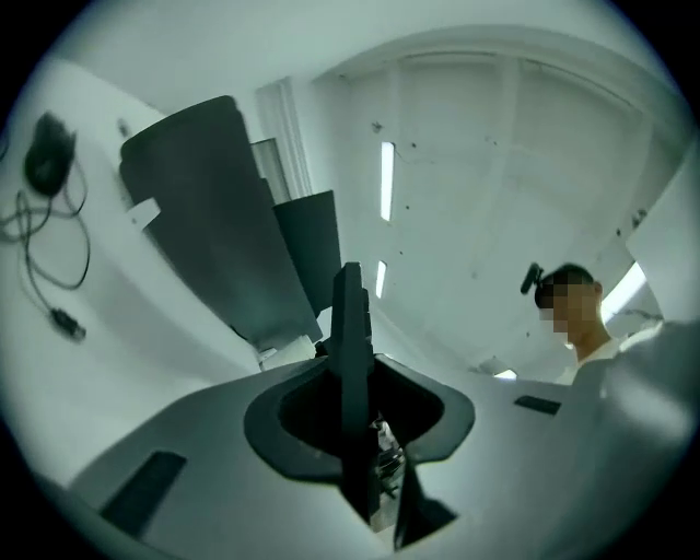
Estimate depth: the surface at [256, 140].
Answer:
2.22 m.
How far is the surface at [290, 312] from me, looking through this camera?
Answer:
0.50 m.
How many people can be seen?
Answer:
One person can be seen.
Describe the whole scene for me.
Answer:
This is a round fisheye view from a gripper in a pale room, with the dark parts of the gripper at the bottom centre. Large dark panels and a coiled cable with a black object are on the left. A person with a blurred face is on the right, beneath a white ceiling with bright strip lights.
Checking: how far is the surface at [240, 140] from my camera right now?
Answer:
0.20 m.
What's the distance from my viewpoint to the point at pixel [311, 243]?
Answer:
0.57 m.
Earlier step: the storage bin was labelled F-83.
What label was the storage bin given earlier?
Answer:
F-83
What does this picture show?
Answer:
It shows a wide fisheye view past a dark gripper towards a white room, with dark panels and a cable on one side and a person on the other.
